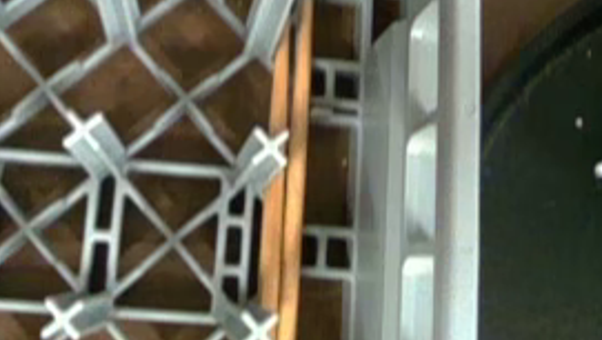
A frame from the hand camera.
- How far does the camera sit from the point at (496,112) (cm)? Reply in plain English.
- The camera is separated from the point at (496,112) by 30.8 centimetres.
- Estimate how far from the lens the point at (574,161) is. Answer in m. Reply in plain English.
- Looking through the camera, the point at (574,161) is about 0.320 metres away.
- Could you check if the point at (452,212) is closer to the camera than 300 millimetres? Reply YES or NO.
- YES
